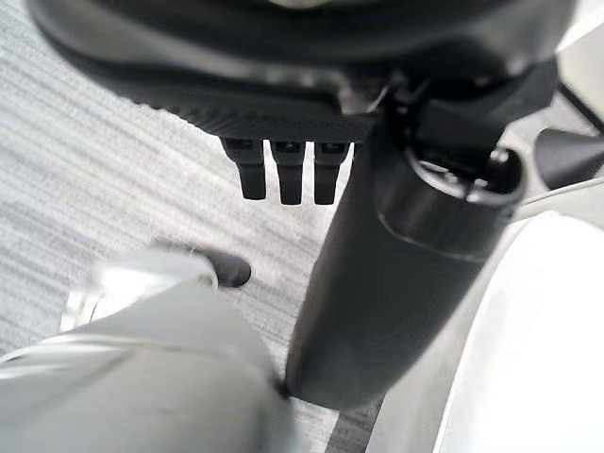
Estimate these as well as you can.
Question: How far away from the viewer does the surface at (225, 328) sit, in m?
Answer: 0.197m.

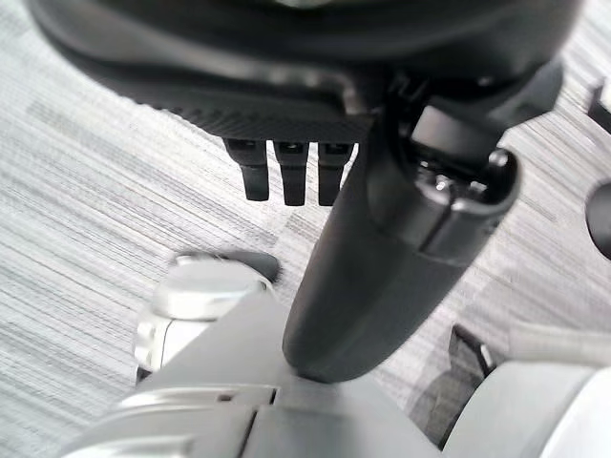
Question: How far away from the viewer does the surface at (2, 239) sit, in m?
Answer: 0.452m.

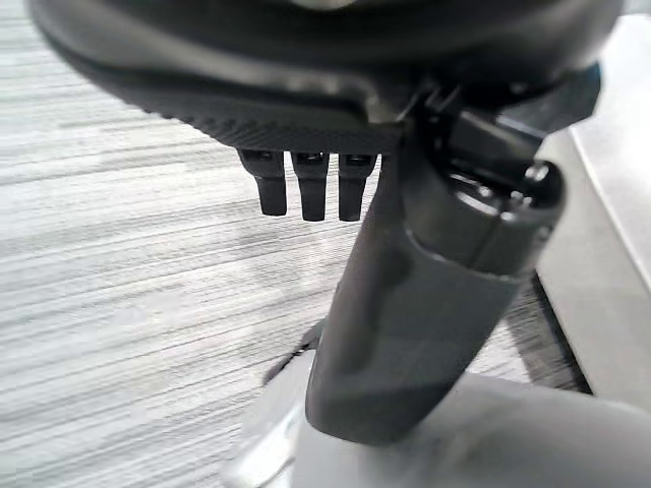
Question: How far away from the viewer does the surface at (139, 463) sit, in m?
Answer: 0.407m.

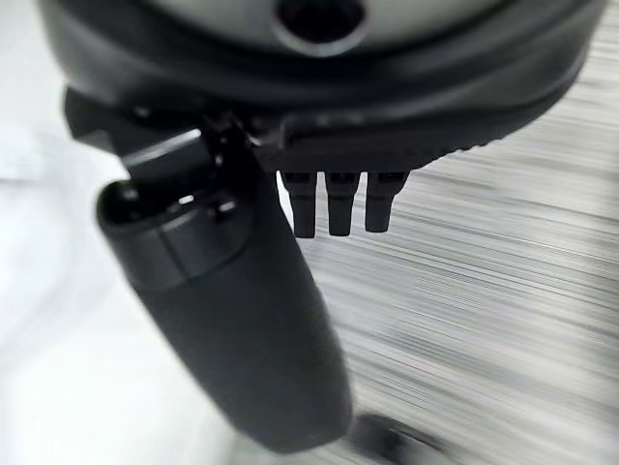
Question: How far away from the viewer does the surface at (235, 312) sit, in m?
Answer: 0.082m.

